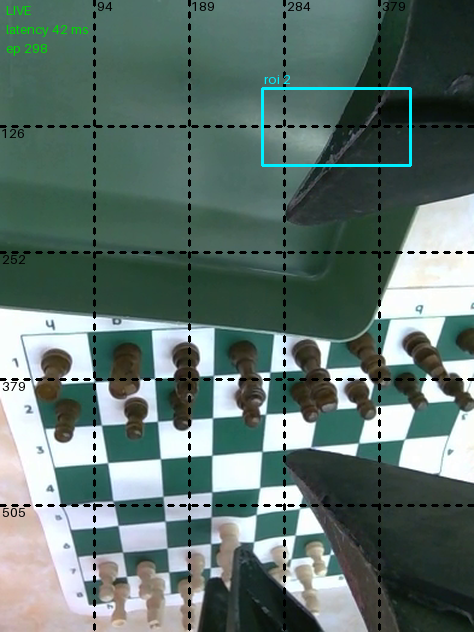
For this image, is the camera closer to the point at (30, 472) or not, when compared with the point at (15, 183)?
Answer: Nope.
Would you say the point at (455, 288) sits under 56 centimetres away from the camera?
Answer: Yep.
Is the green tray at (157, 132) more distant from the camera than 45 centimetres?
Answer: Nope.
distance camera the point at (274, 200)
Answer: It's about 24.7 centimetres away.
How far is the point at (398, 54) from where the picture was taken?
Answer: Maybe 7.0 centimetres.
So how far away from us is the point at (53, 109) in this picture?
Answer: Roughly 21.1 centimetres.
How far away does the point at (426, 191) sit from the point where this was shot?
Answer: 11.6 centimetres.
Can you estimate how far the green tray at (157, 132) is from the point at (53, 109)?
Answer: Just about 4.6 centimetres.
